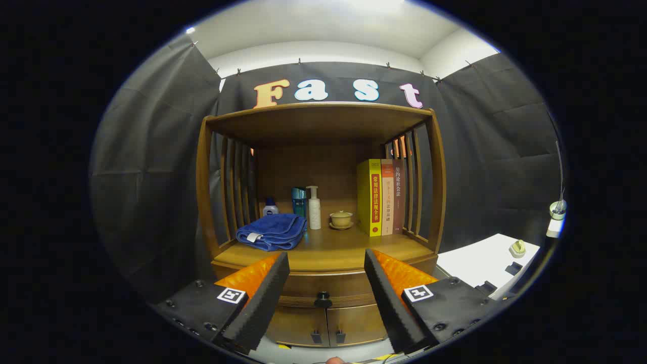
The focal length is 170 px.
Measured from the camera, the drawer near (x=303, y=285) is 0.314 meters away.
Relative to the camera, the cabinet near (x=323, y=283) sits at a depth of 0.314 meters.
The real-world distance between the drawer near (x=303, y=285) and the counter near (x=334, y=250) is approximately 0.146 meters.
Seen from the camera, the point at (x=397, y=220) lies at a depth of 0.517 meters.
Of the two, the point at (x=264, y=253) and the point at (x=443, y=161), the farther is the point at (x=264, y=253).
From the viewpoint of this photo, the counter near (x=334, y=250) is 0.425 meters away.
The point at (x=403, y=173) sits 0.531 meters from the camera.
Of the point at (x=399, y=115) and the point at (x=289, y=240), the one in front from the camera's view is the point at (x=399, y=115).
